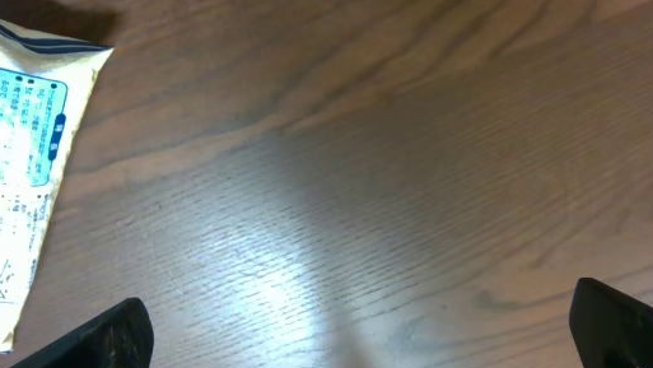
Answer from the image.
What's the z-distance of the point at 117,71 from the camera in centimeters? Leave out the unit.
24.3
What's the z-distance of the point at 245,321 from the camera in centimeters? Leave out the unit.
31.2
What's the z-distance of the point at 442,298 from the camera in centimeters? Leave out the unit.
33.0
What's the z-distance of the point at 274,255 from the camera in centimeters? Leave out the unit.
29.7
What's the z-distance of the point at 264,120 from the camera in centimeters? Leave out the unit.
26.3
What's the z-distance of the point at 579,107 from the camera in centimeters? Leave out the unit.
28.9
